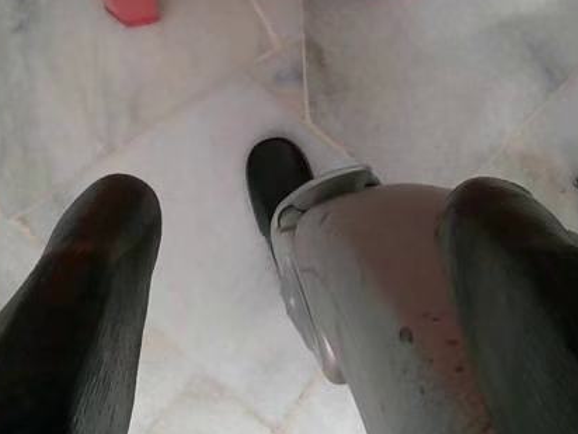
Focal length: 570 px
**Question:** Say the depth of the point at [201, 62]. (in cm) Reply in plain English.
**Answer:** The estimated depth of the point at [201, 62] from the camera is 60.1 cm.

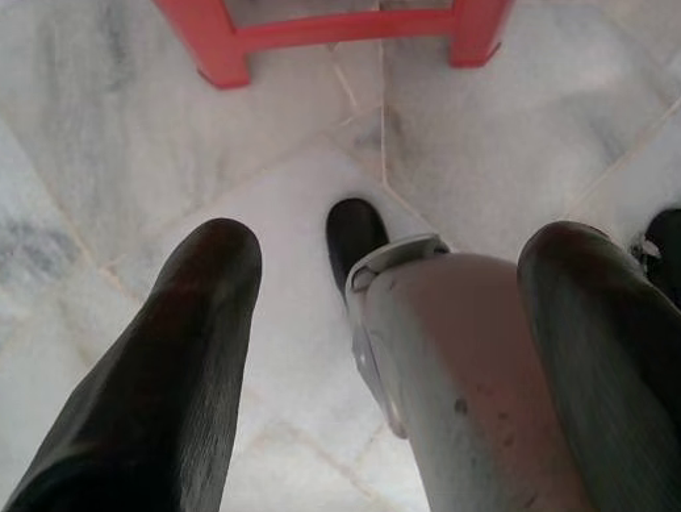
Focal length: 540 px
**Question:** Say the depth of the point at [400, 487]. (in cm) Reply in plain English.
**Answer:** The estimated depth of the point at [400, 487] from the camera is 65.0 cm.

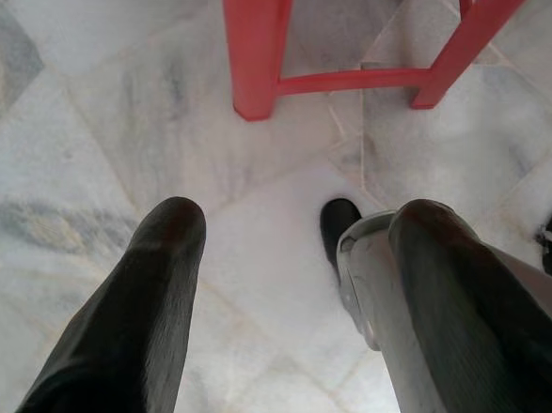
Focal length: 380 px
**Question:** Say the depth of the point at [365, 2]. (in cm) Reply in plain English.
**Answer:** The estimated depth of the point at [365, 2] from the camera is 62.3 cm.

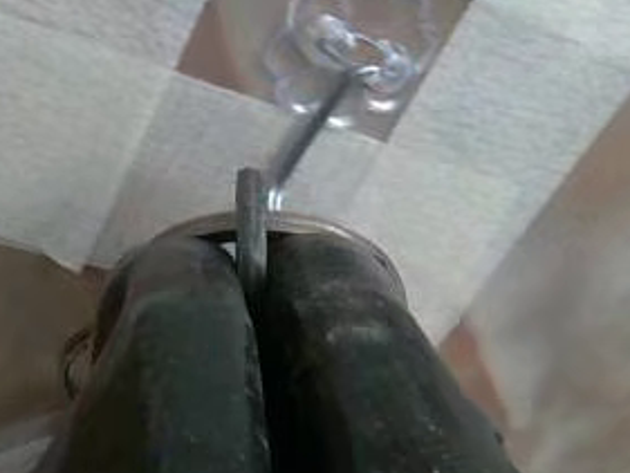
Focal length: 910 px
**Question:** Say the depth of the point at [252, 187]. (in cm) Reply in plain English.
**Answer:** The estimated depth of the point at [252, 187] from the camera is 11.2 cm.

